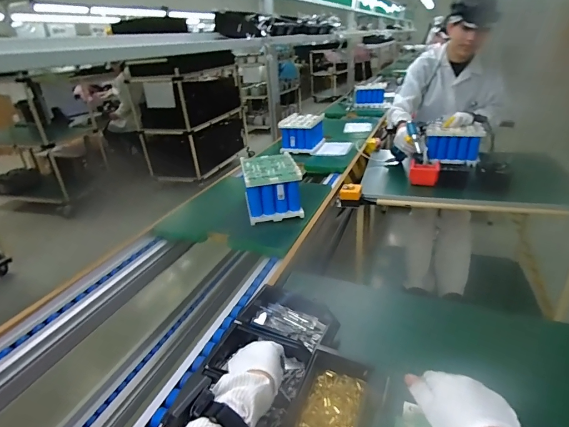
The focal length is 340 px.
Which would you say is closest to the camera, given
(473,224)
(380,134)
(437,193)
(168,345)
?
(168,345)

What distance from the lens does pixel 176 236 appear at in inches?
45.15

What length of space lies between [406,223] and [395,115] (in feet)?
1.767

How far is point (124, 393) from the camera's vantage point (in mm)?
1033

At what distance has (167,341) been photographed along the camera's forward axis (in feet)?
3.961

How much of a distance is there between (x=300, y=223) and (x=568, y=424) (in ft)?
2.532

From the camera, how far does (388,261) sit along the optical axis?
68.12 inches

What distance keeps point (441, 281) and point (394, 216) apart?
1.322 feet

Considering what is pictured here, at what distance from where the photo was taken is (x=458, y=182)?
51.75 inches

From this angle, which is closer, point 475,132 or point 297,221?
point 297,221

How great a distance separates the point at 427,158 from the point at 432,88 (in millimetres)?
378

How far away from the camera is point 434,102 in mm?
1680

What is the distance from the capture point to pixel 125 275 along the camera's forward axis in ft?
3.275

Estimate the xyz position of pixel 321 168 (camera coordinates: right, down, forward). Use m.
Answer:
(0.185, -0.224, 1.717)

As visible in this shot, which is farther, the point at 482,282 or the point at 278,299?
the point at 482,282

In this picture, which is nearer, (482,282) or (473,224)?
(482,282)

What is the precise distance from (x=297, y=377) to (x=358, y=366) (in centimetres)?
10.9

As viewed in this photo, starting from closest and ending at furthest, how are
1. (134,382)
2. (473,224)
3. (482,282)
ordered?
(134,382) → (482,282) → (473,224)

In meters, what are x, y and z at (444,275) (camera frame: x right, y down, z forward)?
(0.739, 0.286, 1.578)

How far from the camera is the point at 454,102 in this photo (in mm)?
1657

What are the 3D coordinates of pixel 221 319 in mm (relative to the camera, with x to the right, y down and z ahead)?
(-141, 239, 771)

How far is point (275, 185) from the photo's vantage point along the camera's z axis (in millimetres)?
1052

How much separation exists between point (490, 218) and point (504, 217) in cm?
8.2
